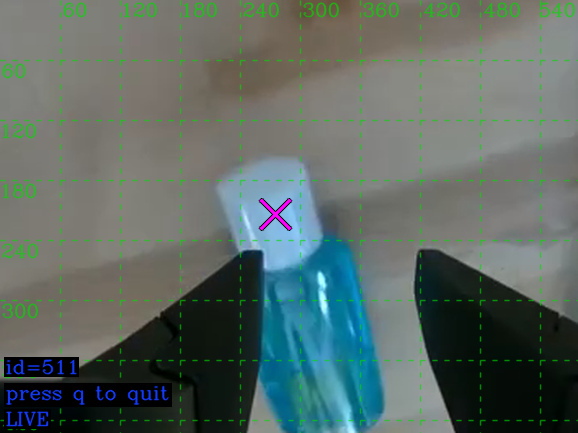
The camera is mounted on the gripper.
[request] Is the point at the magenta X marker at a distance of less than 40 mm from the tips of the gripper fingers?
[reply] yes
